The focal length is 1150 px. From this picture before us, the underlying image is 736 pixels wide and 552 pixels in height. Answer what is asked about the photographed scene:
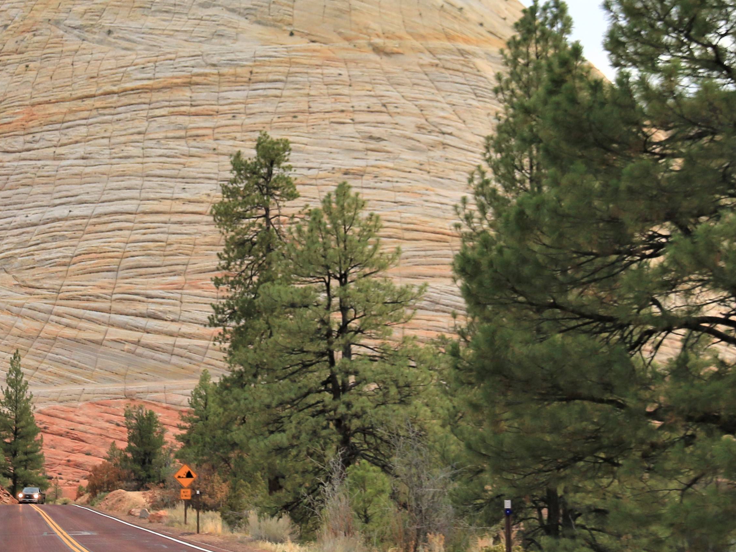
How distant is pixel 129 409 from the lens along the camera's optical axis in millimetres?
54000

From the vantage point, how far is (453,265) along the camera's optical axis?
661 inches

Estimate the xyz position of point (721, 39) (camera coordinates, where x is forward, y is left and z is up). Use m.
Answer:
(15.08, -4.28, 2.93)

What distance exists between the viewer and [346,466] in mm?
29315

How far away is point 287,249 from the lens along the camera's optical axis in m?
31.4

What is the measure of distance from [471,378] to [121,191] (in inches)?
1944

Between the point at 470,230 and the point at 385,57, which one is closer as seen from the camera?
the point at 470,230

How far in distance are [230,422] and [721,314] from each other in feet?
60.2

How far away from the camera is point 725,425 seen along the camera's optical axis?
1441 cm

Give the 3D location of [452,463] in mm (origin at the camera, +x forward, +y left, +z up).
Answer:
(22478, -1540, -3564)

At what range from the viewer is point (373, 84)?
2779 inches

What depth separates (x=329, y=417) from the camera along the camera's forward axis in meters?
28.9

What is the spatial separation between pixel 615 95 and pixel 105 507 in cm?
3788

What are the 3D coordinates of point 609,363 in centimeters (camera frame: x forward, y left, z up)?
(1446, -282, -104)

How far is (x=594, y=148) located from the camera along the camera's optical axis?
608 inches

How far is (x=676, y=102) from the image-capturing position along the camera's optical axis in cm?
1466

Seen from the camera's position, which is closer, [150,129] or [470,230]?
[470,230]

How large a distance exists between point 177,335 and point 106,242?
724 centimetres

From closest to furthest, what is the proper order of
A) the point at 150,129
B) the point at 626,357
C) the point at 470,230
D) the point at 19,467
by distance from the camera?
the point at 626,357 < the point at 470,230 < the point at 19,467 < the point at 150,129

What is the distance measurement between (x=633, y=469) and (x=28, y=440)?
4509cm

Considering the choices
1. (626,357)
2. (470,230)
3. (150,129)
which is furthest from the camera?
(150,129)

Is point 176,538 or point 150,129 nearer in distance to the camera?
point 176,538

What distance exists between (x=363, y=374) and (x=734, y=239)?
15698mm
